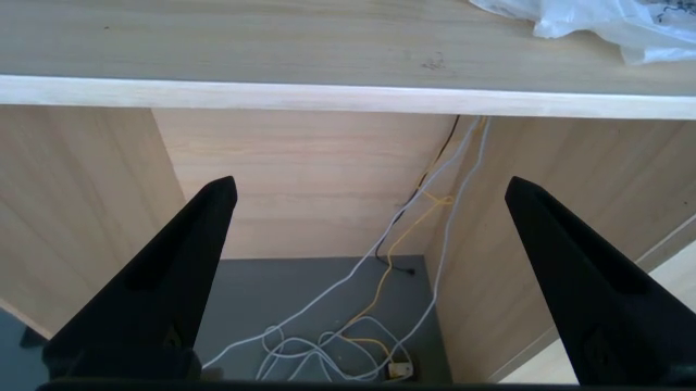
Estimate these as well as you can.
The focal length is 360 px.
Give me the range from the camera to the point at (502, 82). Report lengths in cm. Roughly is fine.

The distance between the lens and the point at (502, 82) is 23 centimeters.

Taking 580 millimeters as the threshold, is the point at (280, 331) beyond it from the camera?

Yes.

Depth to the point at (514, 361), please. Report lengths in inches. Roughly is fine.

The z-distance from the camera to the point at (514, 361) is 28 inches.

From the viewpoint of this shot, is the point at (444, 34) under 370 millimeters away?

Yes.

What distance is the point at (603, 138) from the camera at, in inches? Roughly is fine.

Seen from the camera, the point at (603, 138) lies at a depth of 19 inches.

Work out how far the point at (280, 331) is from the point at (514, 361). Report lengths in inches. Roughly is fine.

As the crow flies, the point at (280, 331) to the point at (514, 361) is 25 inches.

